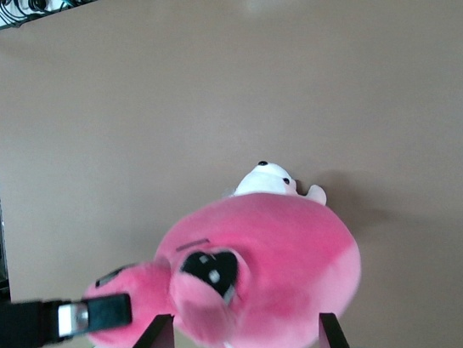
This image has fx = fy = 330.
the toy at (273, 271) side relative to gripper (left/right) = Right.
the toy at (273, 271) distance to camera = 8 inches.
